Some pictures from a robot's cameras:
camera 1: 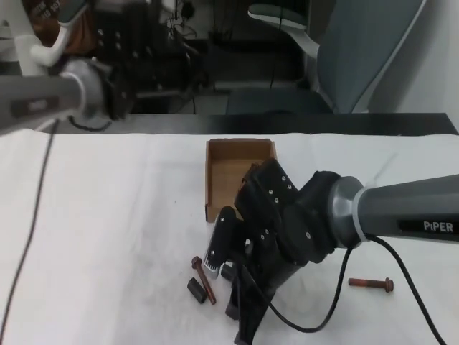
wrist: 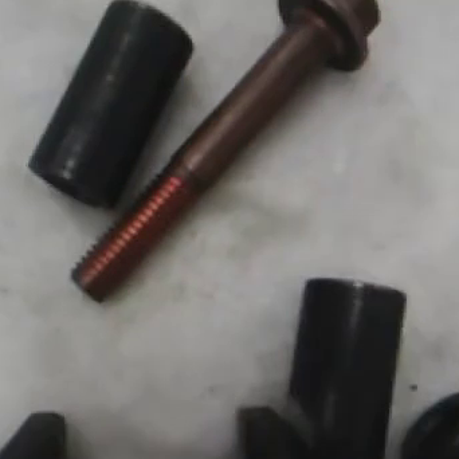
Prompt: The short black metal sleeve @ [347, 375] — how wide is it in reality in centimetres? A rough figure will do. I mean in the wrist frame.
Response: 2

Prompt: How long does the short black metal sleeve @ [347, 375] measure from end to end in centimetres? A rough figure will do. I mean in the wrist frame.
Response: 3

